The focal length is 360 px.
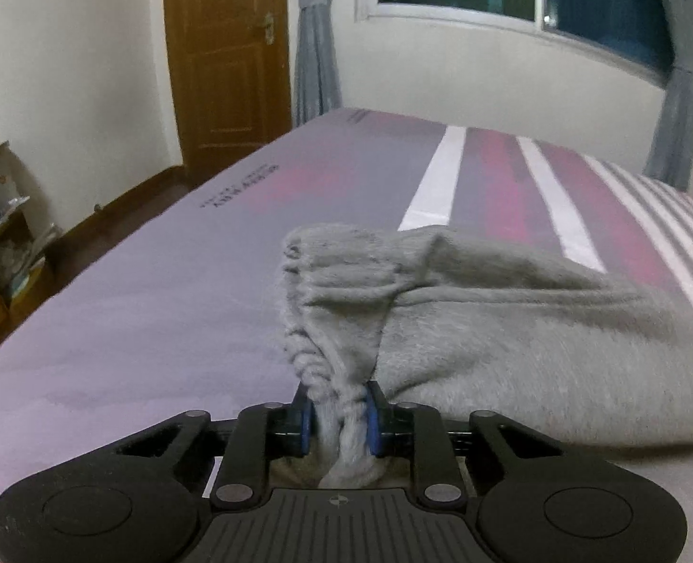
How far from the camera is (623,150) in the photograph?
1335mm

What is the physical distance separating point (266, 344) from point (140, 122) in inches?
88.24

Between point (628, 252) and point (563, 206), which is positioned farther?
point (563, 206)

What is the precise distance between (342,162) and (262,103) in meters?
1.53

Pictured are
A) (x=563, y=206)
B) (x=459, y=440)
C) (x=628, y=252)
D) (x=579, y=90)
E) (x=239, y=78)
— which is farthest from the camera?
(x=239, y=78)

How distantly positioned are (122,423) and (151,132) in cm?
232.3

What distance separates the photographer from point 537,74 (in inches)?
51.97

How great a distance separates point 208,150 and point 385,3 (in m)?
1.41

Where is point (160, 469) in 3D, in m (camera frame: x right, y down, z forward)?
(-0.039, 0.039, 0.059)

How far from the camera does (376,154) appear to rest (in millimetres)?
634

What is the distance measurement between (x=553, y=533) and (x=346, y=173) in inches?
21.27

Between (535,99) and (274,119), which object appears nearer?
(535,99)

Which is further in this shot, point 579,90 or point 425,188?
point 579,90

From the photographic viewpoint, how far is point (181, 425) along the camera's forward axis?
80mm

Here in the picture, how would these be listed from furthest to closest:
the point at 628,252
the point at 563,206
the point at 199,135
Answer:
the point at 199,135, the point at 563,206, the point at 628,252

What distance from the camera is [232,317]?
10.89 inches

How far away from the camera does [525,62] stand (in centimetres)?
131.0

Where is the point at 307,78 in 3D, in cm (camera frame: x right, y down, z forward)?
(-18.4, -98.4, 150.4)

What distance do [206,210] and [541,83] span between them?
66.61 inches

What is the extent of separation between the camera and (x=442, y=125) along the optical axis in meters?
0.94

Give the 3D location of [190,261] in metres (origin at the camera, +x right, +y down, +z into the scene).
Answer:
(-0.162, -0.022, 0.343)

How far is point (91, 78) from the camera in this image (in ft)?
4.38

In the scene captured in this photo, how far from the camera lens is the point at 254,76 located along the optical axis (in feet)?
5.58
